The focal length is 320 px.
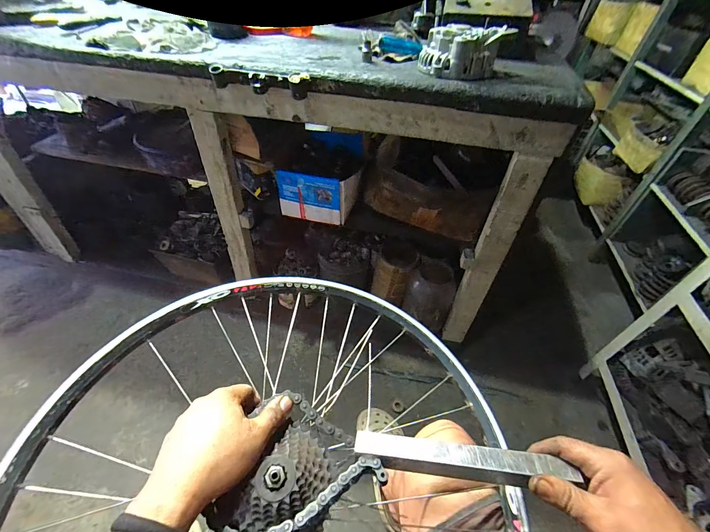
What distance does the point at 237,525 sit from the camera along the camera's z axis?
0.303 metres

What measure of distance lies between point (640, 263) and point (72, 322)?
214.2 cm

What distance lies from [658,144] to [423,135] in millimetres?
1189

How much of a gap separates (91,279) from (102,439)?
0.661 metres

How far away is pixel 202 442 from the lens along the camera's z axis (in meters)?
0.300

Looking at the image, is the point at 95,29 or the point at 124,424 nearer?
the point at 95,29

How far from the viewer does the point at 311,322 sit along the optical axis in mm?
1162

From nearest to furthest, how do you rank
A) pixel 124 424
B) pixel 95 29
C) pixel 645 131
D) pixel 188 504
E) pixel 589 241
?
pixel 188 504 → pixel 95 29 → pixel 124 424 → pixel 645 131 → pixel 589 241

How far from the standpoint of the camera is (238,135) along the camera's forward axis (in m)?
0.812

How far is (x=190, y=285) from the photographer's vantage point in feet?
3.992

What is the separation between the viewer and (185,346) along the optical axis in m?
1.093

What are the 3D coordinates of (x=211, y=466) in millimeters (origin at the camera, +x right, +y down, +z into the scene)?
(-126, 176, 281)

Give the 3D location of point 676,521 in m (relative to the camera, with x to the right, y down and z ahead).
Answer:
(0.261, 0.207, 0.259)

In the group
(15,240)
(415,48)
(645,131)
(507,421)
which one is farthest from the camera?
(645,131)

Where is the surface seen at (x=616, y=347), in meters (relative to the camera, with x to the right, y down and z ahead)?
(0.803, 0.251, 0.982)

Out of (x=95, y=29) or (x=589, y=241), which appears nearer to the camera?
(x=95, y=29)

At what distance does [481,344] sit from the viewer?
109.4cm

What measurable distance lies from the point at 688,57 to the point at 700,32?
77mm

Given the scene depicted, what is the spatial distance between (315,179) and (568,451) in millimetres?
720

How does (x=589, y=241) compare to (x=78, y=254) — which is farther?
(x=589, y=241)

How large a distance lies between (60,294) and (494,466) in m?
1.577

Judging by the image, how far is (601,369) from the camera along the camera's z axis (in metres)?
0.999

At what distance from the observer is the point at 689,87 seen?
1175 mm
